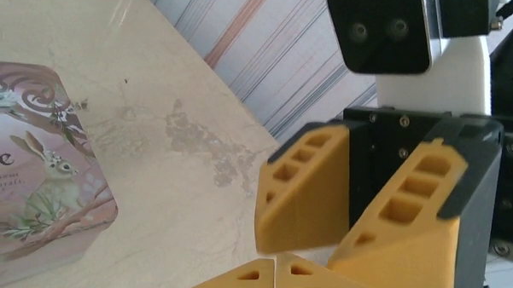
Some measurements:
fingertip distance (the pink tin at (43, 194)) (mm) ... 238
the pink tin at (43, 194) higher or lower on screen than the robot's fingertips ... higher
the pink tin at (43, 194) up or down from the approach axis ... down
